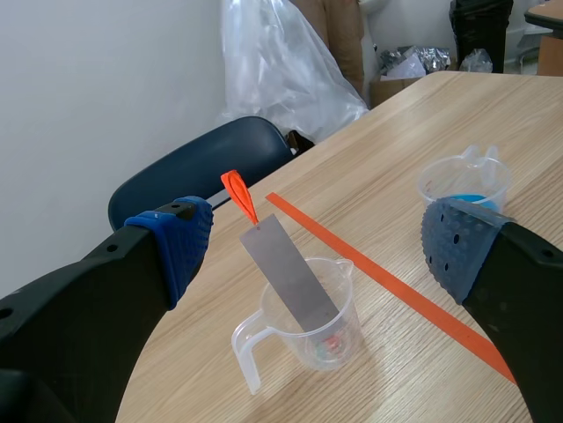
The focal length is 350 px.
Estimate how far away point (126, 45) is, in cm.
108.6
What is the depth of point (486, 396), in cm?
28.7
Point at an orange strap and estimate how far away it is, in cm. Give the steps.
Pixel: (233, 182)
Edges: (228, 172), (256, 224)
Apparent size = √((256 - 228)² + (224 - 172)²) = 59 px
Real size ≈ 5.8 cm
Depth = focal length · real size / apparent size = 350 · 5.8 / 59 = 34.4 cm
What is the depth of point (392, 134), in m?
0.67
